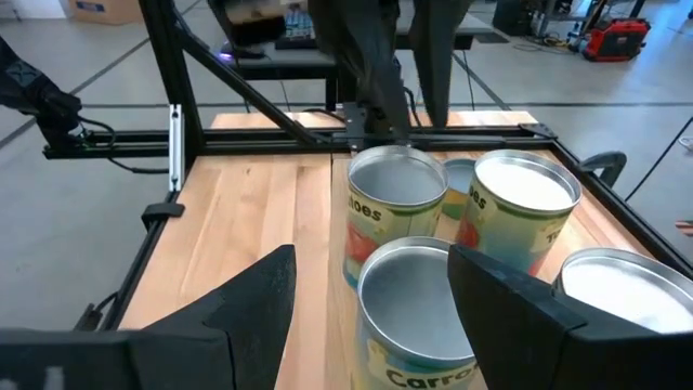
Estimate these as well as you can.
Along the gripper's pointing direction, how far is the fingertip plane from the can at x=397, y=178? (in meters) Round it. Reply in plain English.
The remaining forward travel before the fingers are even with the can at x=397, y=178 is 0.13 meters.
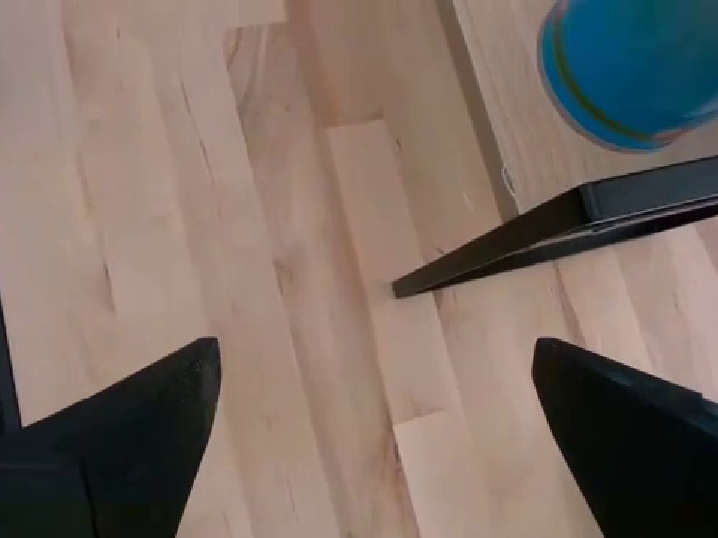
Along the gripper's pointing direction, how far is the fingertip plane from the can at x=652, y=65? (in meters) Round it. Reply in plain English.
The remaining forward travel before the fingers are even with the can at x=652, y=65 is 0.05 meters.
